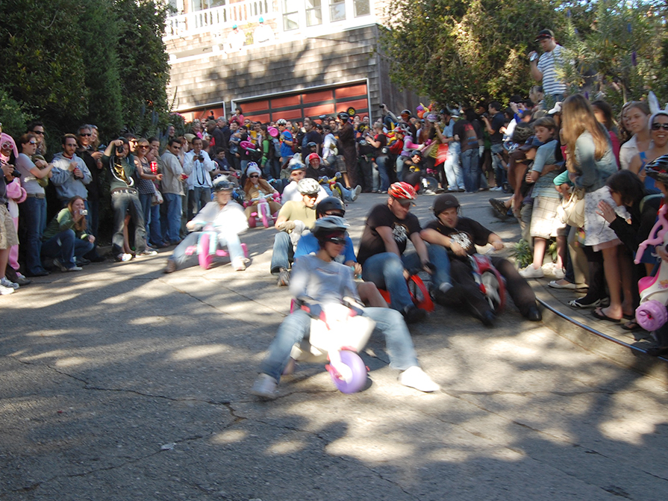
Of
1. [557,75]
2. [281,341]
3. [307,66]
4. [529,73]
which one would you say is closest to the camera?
[281,341]

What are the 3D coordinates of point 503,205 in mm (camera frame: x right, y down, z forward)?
(2597, -686, 11344)

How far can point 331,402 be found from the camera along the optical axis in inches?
210

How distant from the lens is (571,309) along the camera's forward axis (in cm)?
731

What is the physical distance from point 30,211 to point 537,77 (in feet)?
26.3

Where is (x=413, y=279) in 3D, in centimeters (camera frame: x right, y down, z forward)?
(80, 29, 735)

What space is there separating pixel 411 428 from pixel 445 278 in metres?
2.68

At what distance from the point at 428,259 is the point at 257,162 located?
48.6 feet

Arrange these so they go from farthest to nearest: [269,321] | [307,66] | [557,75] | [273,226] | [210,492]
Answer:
[307,66]
[273,226]
[557,75]
[269,321]
[210,492]

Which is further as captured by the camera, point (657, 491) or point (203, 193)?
point (203, 193)

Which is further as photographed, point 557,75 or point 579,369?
point 557,75

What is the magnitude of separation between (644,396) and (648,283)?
878mm

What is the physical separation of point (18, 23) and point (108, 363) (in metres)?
7.63

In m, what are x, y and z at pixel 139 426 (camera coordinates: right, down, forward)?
(-1.26, 1.14, 4.75)

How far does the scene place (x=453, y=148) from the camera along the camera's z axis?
1632 cm

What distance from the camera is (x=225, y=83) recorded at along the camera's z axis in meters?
27.3

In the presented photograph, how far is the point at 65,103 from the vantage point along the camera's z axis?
475 inches

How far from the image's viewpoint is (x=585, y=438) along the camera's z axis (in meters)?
4.91

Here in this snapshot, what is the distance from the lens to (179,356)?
632cm

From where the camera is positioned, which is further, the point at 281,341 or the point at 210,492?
the point at 281,341

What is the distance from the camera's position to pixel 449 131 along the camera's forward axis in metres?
16.4

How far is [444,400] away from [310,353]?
41.7 inches

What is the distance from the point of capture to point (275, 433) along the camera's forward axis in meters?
4.69
